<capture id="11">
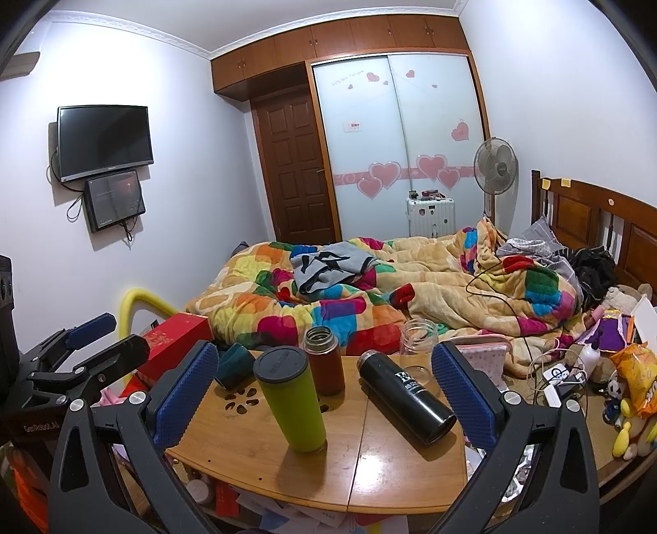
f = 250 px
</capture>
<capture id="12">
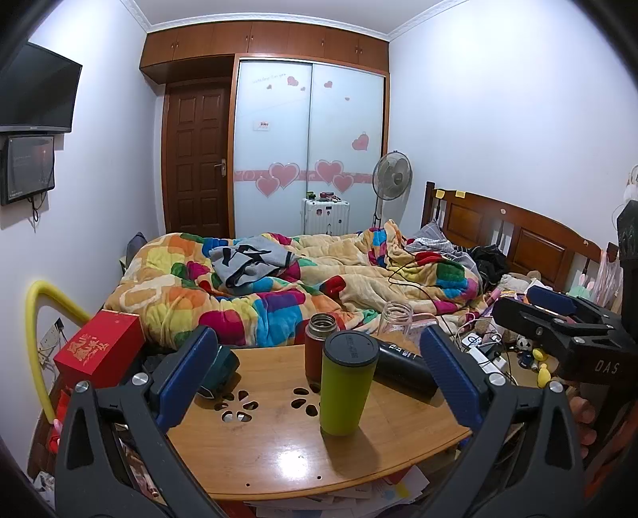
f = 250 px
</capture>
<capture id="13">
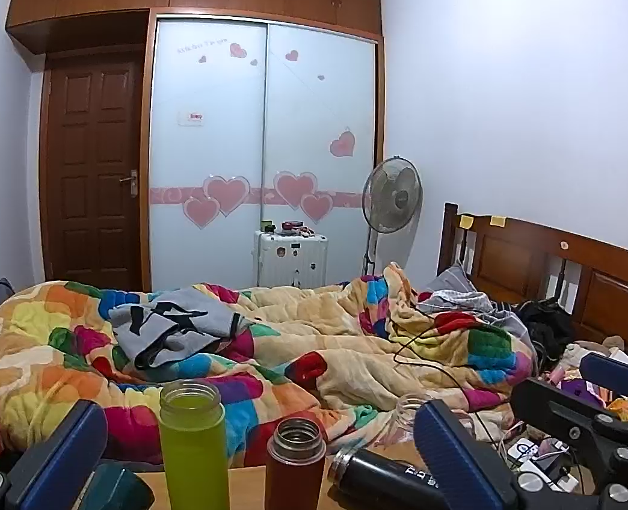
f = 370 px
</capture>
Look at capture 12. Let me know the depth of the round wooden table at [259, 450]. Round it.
Roughly 27 cm from the viewpoint.

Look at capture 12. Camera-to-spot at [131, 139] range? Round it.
Approximately 164 cm.

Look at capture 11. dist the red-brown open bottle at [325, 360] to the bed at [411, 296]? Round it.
Around 47 cm, point to point.

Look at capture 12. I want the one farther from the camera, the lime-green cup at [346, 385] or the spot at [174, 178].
The spot at [174, 178] sits farther back.

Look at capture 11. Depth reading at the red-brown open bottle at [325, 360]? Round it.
Its depth is about 40 cm.

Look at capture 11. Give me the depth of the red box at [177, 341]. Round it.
The camera is 66 cm from the red box at [177, 341].

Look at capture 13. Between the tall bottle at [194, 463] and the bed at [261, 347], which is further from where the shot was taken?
The bed lies farther out.

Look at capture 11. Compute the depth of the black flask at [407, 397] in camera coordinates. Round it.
I'd estimate 33 cm.

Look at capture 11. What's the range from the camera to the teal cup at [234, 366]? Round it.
Estimated at 47 cm.

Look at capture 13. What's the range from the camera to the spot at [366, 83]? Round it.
It's about 241 cm away.

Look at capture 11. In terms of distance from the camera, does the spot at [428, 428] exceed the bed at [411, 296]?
No

